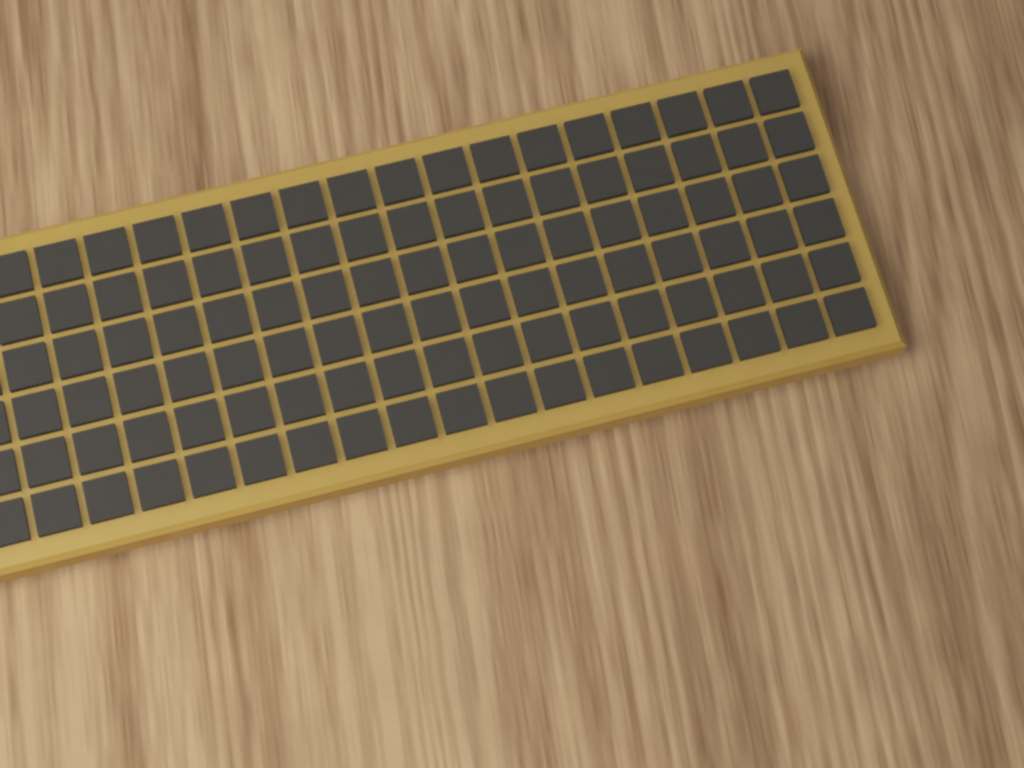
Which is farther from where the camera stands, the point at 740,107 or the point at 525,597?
the point at 740,107

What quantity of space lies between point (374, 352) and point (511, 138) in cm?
10.3

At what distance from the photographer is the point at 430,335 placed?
71.2 cm

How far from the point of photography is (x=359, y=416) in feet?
2.30

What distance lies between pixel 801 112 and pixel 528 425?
0.17 meters

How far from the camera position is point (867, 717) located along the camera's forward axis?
0.69 m

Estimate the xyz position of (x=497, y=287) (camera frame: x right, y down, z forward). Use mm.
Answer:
(-5, -36, 719)

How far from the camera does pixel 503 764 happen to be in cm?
68.0

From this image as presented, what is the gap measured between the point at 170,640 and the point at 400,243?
0.562 ft

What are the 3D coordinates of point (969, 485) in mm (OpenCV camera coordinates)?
(172, 38, 716)

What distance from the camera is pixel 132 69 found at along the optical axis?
76.4cm

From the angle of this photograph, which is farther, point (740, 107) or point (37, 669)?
point (740, 107)

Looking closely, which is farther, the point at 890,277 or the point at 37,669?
the point at 890,277

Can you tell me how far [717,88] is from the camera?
0.75m

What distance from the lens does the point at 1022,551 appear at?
2.323 ft

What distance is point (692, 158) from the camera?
2.418 ft

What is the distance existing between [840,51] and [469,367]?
8.15 inches
